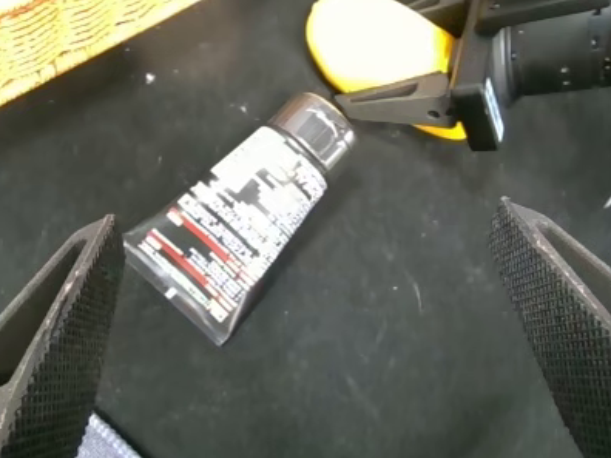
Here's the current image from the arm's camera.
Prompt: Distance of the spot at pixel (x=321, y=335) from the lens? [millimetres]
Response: ~268 millimetres

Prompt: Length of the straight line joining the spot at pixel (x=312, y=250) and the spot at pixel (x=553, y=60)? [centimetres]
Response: ~15.7 centimetres

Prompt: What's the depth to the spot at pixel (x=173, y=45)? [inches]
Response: ~11.7 inches

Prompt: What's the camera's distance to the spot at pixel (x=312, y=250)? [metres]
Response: ~0.282 metres

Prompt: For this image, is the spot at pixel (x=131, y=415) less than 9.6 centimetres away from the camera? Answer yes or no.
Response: no

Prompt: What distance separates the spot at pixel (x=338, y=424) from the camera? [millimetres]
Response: ~256 millimetres

